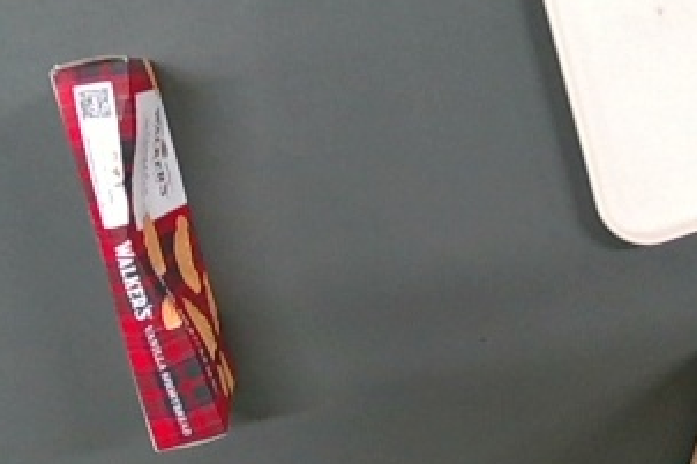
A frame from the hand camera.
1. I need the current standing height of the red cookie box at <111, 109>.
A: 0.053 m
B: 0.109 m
B
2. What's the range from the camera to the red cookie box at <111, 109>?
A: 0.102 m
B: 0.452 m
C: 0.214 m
B
